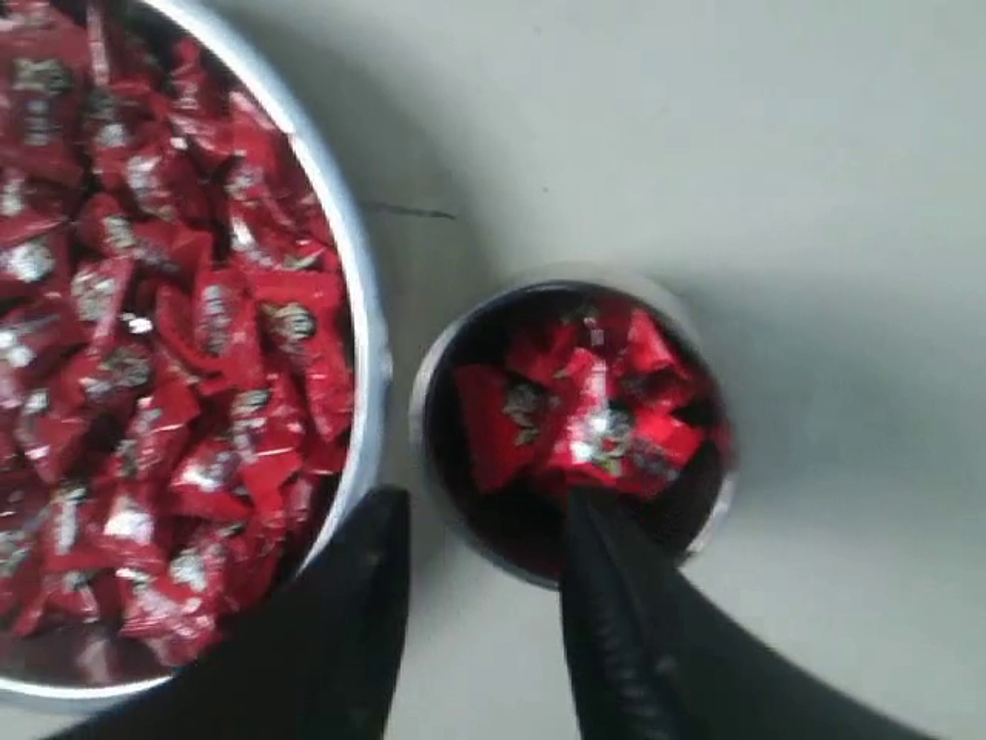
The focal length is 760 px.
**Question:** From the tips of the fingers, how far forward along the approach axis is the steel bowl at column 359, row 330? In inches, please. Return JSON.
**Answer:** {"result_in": 3.5}

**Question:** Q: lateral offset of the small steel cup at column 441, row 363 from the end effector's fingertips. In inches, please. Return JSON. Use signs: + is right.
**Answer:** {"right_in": -0.4}

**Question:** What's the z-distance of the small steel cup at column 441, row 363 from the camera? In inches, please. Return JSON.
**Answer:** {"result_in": 6.2}

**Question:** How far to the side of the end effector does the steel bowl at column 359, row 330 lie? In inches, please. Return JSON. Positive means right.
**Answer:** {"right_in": -1.3}

